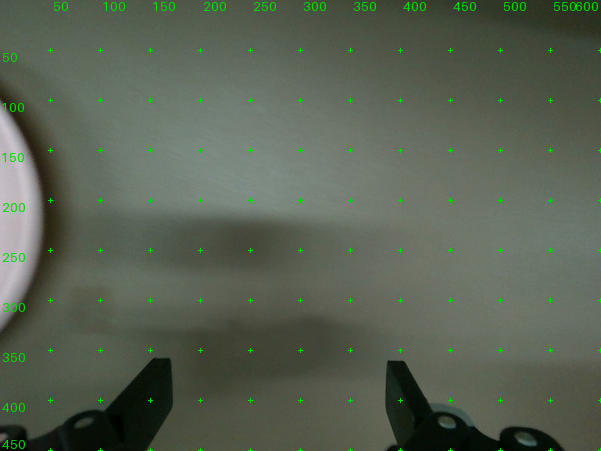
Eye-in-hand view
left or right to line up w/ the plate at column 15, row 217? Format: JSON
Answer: {"estimate": "left"}
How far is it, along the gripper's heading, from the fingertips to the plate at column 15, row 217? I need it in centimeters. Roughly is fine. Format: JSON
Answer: {"estimate_cm": 3}
